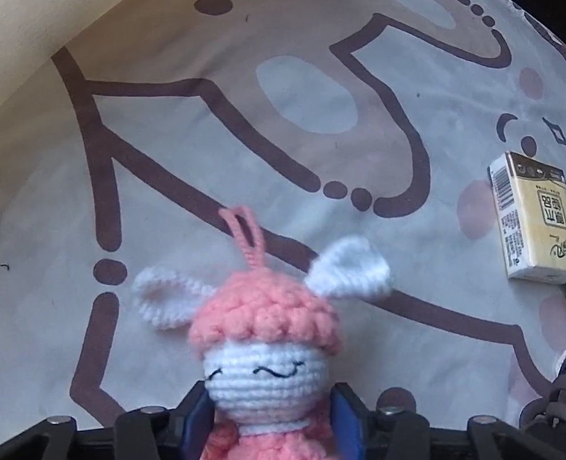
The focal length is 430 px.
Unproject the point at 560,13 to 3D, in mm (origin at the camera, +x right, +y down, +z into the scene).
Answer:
(457, -383, 538)

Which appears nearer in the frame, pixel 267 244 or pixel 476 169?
pixel 267 244

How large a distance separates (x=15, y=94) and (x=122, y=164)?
91 millimetres

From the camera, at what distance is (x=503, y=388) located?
0.20 m

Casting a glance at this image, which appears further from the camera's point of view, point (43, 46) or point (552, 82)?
point (552, 82)

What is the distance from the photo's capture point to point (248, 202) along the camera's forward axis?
20.3 centimetres

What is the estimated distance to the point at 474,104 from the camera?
0.898ft

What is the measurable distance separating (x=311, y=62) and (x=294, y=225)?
0.366 ft

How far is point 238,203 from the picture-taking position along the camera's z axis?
201 millimetres

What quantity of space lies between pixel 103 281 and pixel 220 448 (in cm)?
9.1

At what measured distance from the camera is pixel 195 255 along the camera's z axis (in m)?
0.19

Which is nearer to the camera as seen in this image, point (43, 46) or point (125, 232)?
point (125, 232)

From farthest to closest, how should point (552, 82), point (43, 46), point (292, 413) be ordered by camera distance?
point (552, 82) > point (43, 46) > point (292, 413)

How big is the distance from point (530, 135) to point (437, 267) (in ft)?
0.52

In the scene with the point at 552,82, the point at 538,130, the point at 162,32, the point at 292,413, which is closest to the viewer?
the point at 292,413

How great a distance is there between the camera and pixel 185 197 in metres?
0.20

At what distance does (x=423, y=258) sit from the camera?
0.21m

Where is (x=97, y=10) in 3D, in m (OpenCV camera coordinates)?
(-0.115, -0.146, 0.230)

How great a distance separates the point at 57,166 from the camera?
7.48 inches

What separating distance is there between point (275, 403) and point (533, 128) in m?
0.29

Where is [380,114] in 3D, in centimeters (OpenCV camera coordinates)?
(5.7, -6.9, 24.3)

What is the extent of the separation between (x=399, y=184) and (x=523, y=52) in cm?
23.6

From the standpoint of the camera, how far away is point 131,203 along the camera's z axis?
19.0 centimetres
